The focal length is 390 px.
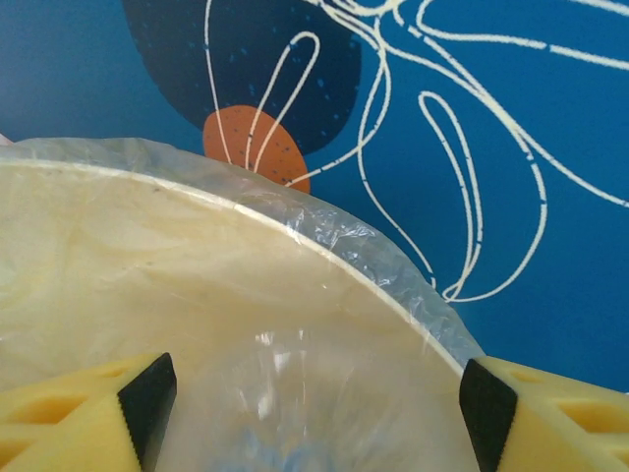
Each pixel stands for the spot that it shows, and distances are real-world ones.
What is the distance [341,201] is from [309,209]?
0.157 feet

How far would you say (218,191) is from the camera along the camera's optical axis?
118 millimetres

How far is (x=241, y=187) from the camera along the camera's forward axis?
12.3 cm

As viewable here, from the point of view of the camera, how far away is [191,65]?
0.162 m

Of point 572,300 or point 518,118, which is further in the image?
point 572,300

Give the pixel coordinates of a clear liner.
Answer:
(374, 247)

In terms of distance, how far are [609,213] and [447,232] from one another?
0.051m

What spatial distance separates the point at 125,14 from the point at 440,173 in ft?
0.478

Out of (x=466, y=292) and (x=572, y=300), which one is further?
(x=466, y=292)

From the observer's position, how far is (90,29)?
0.178m

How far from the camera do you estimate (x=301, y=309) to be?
0.452 feet

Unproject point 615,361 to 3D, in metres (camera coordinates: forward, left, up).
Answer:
(0.151, -0.119, -0.049)

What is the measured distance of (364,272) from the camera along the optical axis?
0.376ft

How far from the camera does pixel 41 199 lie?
0.117 meters

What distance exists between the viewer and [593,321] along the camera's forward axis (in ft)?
0.474

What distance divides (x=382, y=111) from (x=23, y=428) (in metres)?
0.124

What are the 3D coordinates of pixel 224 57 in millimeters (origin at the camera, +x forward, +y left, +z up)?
(150, 34, 70)

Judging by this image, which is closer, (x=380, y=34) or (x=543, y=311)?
(x=380, y=34)
